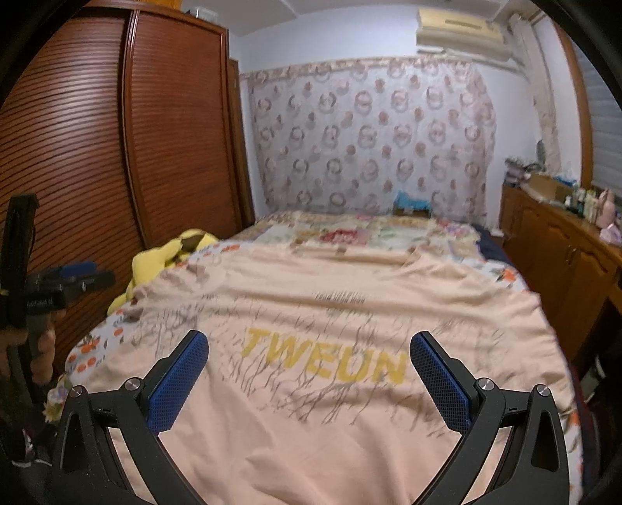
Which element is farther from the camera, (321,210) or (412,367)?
(321,210)

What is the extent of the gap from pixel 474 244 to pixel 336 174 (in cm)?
138.2

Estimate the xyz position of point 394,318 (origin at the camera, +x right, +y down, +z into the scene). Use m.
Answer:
(0.104, 0.063, 0.279)

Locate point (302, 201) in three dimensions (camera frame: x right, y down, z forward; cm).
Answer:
(-6.0, -61.8, 228.0)

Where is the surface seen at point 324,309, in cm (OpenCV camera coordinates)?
(2.0, 5.5, 31.6)

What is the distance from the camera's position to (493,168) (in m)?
1.502

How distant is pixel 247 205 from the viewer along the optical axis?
60.32 inches

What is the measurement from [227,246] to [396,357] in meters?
0.446

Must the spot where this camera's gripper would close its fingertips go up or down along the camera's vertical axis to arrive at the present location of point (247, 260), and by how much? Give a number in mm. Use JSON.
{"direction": "up", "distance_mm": 48}

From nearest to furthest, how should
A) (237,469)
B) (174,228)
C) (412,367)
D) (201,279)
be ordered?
(237,469), (412,367), (201,279), (174,228)

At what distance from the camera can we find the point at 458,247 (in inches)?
39.54

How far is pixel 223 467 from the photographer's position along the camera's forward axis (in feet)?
0.459

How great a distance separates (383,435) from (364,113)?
7.047ft

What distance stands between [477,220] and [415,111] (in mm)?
1057

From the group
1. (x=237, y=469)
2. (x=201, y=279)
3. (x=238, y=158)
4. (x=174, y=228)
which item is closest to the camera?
(x=237, y=469)

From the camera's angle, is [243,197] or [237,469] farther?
[243,197]

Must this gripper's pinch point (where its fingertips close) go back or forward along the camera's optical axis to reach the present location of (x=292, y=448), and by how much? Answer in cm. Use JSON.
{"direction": "forward", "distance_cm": 2.7}

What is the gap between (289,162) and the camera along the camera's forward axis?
7.030 ft

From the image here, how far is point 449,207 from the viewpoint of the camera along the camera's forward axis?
1787mm

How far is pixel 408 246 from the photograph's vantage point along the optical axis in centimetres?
105.7

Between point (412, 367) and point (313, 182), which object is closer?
point (412, 367)

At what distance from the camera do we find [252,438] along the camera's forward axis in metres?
0.167

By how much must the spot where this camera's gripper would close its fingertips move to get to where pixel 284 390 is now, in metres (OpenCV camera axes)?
(-0.024, 0.081, 0.082)

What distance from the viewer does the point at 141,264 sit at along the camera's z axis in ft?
1.970

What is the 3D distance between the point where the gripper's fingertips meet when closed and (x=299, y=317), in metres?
0.180

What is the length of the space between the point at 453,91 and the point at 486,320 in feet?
6.799

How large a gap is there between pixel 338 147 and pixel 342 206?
21.12 inches
